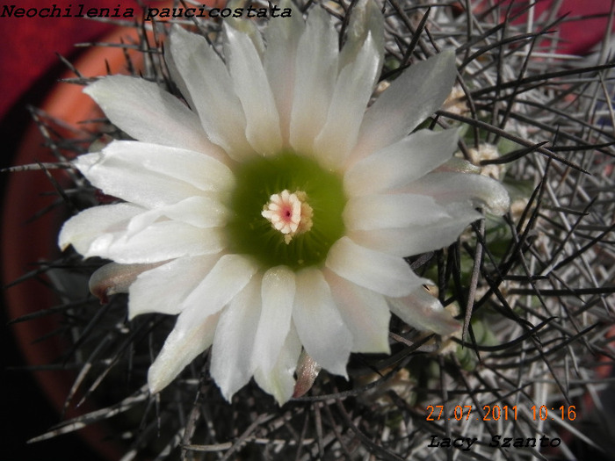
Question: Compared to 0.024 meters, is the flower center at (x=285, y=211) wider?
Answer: no

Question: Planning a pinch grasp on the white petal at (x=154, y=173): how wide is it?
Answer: Best guess: 0.006 meters.

